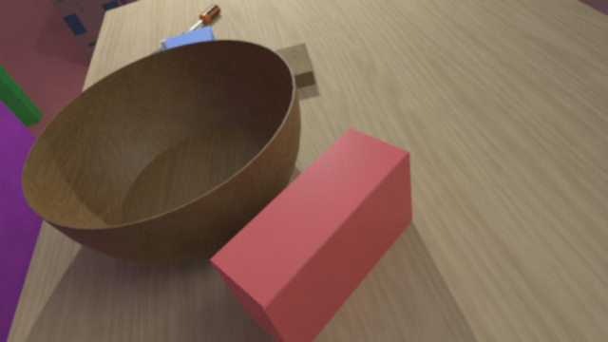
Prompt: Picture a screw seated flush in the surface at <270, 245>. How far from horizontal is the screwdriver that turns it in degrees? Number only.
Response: 90

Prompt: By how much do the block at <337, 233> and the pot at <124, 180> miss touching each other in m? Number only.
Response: 0.024

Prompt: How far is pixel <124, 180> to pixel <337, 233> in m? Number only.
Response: 0.281

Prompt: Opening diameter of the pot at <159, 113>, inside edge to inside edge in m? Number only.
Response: 0.232

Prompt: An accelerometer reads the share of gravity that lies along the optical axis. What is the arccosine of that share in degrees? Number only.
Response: 45

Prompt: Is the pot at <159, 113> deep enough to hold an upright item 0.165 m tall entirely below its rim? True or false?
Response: False.

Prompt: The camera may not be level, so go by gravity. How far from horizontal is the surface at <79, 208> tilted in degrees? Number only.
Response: 68

